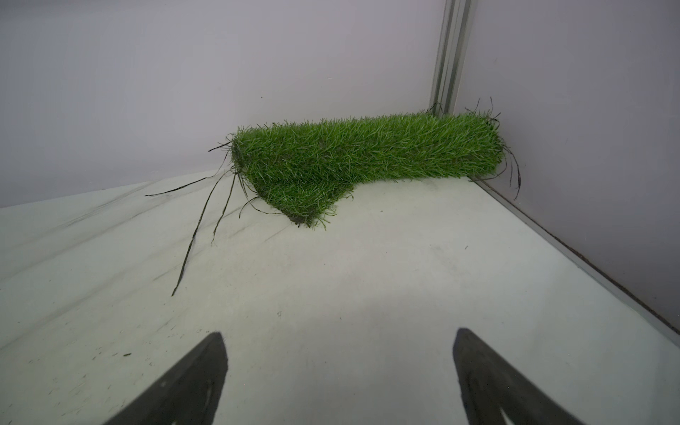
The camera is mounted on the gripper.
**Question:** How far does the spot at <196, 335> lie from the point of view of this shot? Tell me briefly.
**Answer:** The spot at <196, 335> lies at roughly 184 mm from the camera.

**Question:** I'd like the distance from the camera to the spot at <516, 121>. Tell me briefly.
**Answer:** Relative to the camera, the spot at <516, 121> sits at a depth of 304 mm.

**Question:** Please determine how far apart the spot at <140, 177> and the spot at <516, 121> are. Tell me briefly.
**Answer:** The straight-line distance between the spot at <140, 177> and the spot at <516, 121> is 545 mm.

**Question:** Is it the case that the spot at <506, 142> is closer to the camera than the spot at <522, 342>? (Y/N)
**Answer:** N

